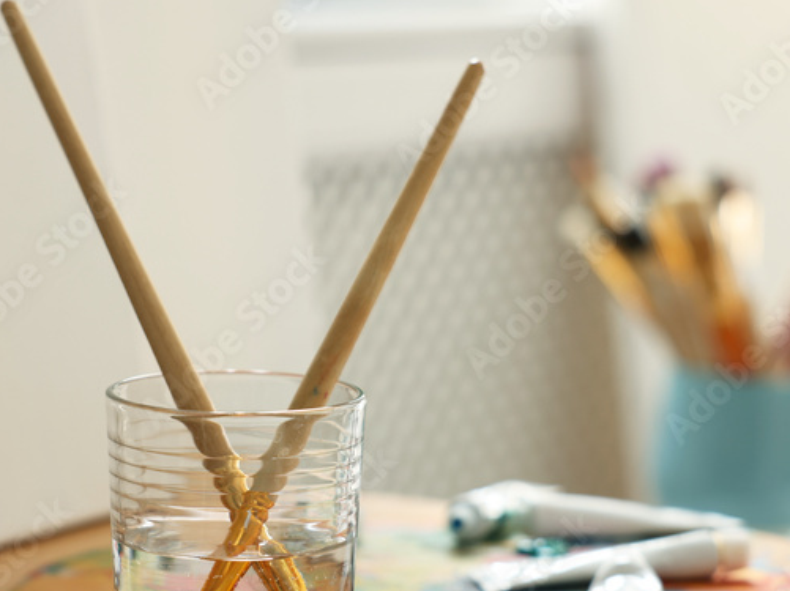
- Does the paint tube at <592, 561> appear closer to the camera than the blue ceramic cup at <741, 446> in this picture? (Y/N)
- Y.
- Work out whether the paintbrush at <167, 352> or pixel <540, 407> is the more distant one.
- Pixel <540, 407>.
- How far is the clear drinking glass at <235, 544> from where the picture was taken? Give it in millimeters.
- 625mm.
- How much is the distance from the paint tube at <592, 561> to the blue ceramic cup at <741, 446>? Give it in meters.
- 0.46m.
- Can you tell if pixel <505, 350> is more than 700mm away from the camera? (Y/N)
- Y.
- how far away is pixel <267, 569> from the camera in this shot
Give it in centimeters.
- 62cm.
